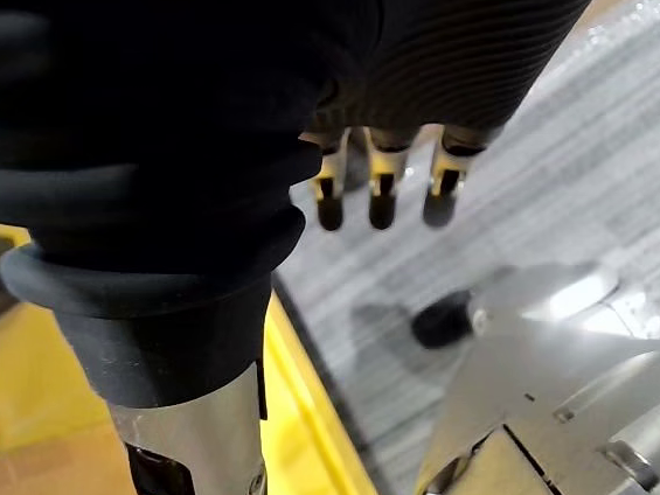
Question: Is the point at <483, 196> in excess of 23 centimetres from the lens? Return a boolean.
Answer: True

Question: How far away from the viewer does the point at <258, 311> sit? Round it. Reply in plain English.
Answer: That's 8 centimetres.

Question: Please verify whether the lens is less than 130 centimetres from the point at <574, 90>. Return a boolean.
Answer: True

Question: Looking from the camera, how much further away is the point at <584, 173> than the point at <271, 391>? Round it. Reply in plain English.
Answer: Looks like 11 centimetres.

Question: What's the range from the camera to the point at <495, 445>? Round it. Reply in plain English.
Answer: I'd estimate 15 centimetres.

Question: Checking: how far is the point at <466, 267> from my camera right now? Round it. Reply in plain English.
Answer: Looks like 56 centimetres.

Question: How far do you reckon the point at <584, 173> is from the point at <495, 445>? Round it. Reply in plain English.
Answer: Approximately 54 centimetres.

